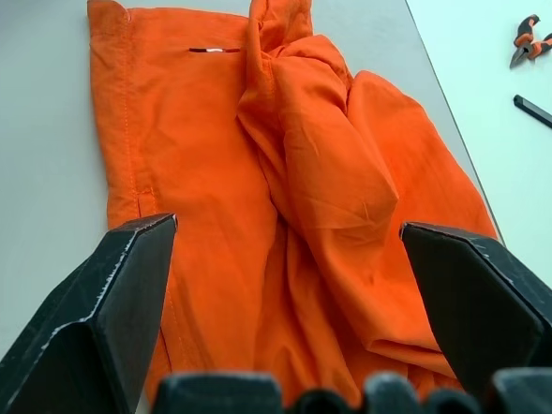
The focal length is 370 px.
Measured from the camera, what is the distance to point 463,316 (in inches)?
2.99

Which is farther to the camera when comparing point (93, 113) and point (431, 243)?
point (93, 113)

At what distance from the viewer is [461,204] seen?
0.265m

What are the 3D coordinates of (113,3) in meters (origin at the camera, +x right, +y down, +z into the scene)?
(-0.121, -0.152, 0.268)

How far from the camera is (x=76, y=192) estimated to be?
20.7 centimetres

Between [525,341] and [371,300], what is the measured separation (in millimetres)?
133

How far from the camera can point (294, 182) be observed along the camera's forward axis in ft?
0.691

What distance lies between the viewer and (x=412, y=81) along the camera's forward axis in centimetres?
36.9

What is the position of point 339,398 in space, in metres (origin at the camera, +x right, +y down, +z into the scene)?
(0.011, 0.032, 0.062)

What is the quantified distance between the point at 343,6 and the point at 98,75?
267 mm

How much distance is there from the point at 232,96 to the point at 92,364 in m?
0.230

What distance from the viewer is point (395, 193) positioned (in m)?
0.206

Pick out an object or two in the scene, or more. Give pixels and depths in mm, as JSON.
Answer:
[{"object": "shorts", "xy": [290, 165], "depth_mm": 214}]

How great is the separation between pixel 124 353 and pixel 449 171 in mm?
263

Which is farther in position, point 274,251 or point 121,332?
point 274,251

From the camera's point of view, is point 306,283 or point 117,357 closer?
point 117,357

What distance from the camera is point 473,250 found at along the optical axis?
0.243ft

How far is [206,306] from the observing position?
0.187 meters
